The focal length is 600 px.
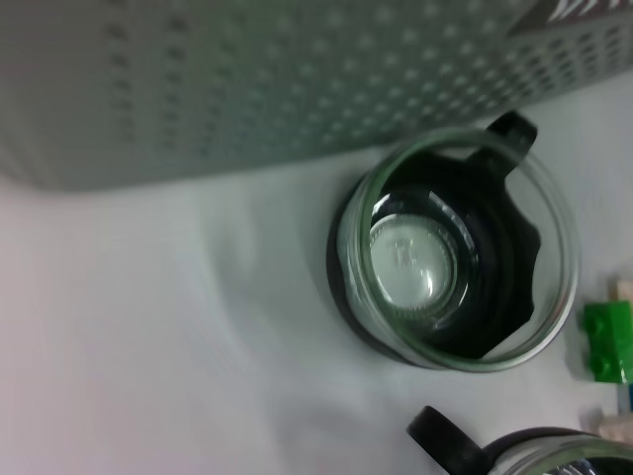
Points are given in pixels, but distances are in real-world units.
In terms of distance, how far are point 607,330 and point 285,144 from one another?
147mm

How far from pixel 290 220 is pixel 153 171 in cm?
5.4

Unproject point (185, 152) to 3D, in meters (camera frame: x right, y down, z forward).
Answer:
(-0.035, -0.025, 0.171)

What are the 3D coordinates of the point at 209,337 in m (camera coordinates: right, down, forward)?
(-0.034, 0.033, 0.203)

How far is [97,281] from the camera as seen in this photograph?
196 millimetres

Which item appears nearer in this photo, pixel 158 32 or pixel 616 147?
pixel 158 32

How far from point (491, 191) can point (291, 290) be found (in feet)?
0.258

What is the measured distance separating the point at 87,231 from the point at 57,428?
6.2 centimetres

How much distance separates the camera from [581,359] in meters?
0.242

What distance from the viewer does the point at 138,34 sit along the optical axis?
10.4cm

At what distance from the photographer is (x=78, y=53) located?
107mm

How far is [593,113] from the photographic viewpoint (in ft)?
0.857

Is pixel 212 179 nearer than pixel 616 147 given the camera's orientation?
Yes

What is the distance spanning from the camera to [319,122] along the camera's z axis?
17.1 cm

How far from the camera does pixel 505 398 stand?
0.230 metres

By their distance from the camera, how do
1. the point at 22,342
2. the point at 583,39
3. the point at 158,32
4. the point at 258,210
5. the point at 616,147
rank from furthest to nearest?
the point at 616,147 → the point at 258,210 → the point at 22,342 → the point at 583,39 → the point at 158,32

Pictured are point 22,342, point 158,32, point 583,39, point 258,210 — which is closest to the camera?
point 158,32

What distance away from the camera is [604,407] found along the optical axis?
0.793 feet

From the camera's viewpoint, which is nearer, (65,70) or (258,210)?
(65,70)

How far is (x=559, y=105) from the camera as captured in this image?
25.7 centimetres

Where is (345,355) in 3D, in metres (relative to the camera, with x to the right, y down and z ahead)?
(0.013, 0.041, 0.215)

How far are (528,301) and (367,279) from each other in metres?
0.068

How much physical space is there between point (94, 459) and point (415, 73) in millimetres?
149
